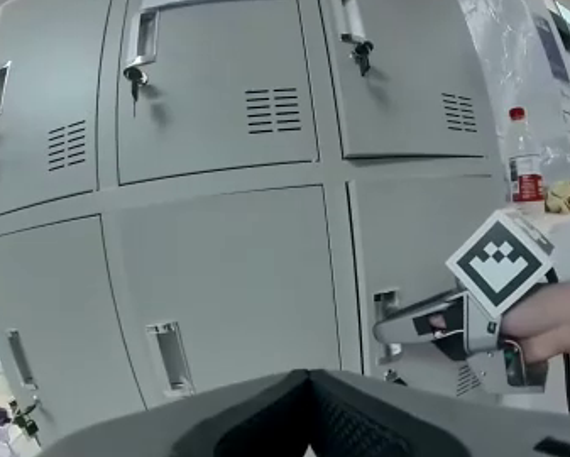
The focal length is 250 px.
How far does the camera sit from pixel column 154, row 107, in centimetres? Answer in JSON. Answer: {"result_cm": 30.8}
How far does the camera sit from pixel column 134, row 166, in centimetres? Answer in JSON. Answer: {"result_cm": 30.6}
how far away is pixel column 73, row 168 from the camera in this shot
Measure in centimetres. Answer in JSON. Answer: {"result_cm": 29.9}
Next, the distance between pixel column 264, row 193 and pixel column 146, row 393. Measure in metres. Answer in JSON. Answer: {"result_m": 0.328}
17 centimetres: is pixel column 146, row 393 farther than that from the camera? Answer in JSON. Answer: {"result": true}
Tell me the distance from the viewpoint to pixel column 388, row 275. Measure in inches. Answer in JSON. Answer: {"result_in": 12.9}
